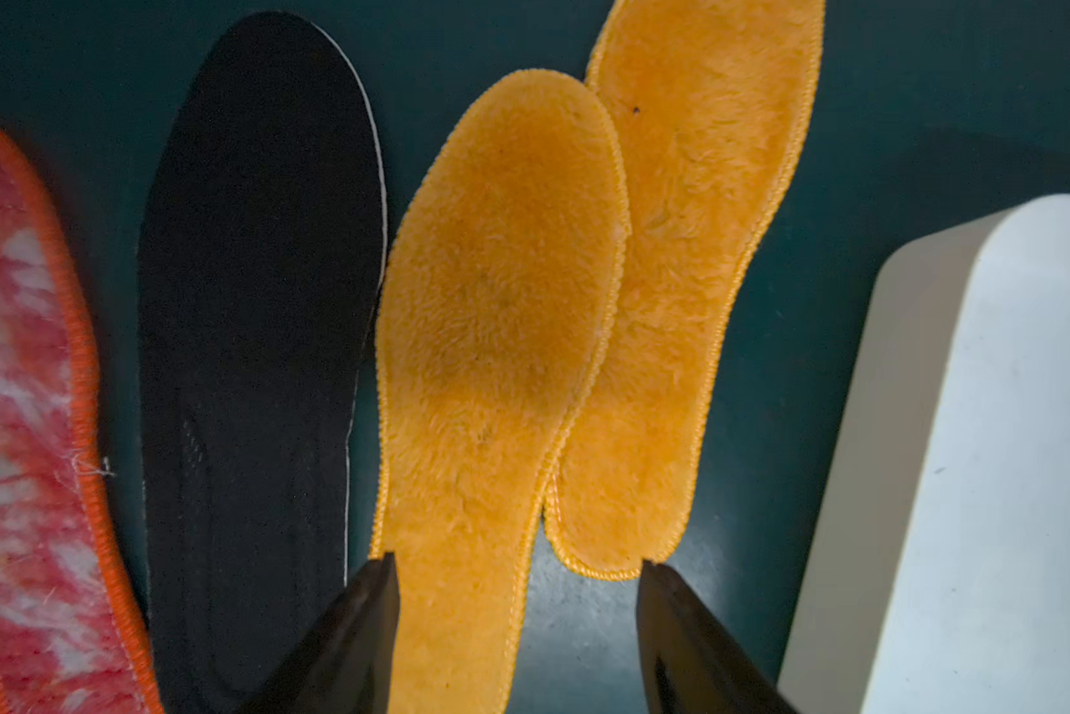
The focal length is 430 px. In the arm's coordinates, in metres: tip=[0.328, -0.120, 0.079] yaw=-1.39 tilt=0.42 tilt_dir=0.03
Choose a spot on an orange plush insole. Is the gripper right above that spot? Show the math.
Orange plush insole: pixel (496, 336)
Where the gripper would land: (511, 492)
Error right in the image ≈ -0.005 m
Error up in the image ≈ 0.050 m
Image right, in the arm's axes = (cos(yaw), sin(yaw)) = (cos(-1.39), sin(-1.39)) = (0.180, -0.984)
Image up, in the arm's axes = (-sin(yaw), cos(yaw)) = (0.984, 0.180)
Move = error right * image right + error up * image up = -0.005 * (0.180, -0.984) + 0.050 * (0.984, 0.180) = (0.048, 0.014) m
Goal = tip + move = (0.328, -0.120) + (0.048, 0.014) = (0.376, -0.106) m
Distance to move = sqrt(0.048^2 + 0.014^2) = 0.050 m
Lined up (within 0.02 m)? 0.050 >= 0.02, so no
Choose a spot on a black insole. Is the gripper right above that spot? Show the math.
Black insole: pixel (256, 303)
Where the gripper would land: (511, 492)
Error right in the image ≈ -0.086 m
Error up in the image ≈ 0.060 m
Image right, in the arm's axes = (cos(yaw), sin(yaw)) = (cos(-1.39), sin(-1.39)) = (0.180, -0.984)
Image up, in the arm's axes = (-sin(yaw), cos(yaw)) = (0.984, 0.180)
Move = error right * image right + error up * image up = -0.086 * (0.180, -0.984) + 0.060 * (0.984, 0.180) = (0.044, 0.095) m
Goal = tip + move = (0.328, -0.120) + (0.044, 0.095) = (0.372, -0.025) m
Distance to move = sqrt(0.044^2 + 0.095^2) = 0.105 m
Lined up (within 0.02 m)? 0.105 >= 0.02, so no
